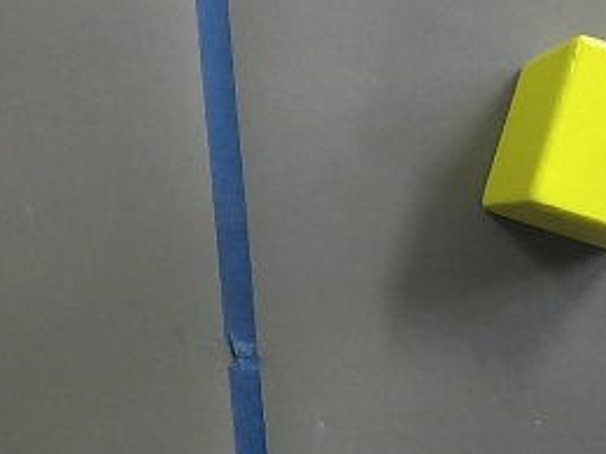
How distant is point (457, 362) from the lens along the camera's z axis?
0.36m

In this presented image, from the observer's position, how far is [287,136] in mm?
360

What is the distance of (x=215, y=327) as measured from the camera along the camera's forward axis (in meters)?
0.35

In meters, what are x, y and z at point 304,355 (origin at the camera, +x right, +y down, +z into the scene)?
(0.000, 0.042, 0.357)

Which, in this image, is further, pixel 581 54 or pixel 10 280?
pixel 10 280

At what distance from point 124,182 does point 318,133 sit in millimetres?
66

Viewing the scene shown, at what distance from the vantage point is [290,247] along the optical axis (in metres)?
0.36

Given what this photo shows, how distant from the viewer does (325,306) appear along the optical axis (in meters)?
0.36

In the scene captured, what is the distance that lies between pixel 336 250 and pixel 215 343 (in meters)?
0.05

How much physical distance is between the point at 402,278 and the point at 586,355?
68 mm

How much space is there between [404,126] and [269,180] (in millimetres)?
49

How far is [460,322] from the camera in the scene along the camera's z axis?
362mm

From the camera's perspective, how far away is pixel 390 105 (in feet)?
1.19

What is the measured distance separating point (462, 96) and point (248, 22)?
0.249ft

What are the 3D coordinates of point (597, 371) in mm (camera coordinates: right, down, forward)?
(99, 49, 367)

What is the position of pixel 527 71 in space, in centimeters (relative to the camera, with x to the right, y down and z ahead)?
(7.2, -5.0, 35.4)

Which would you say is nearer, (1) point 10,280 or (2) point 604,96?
(2) point 604,96

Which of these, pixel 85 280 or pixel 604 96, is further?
pixel 85 280

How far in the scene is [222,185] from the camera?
1.170 ft

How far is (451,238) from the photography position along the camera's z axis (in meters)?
0.36
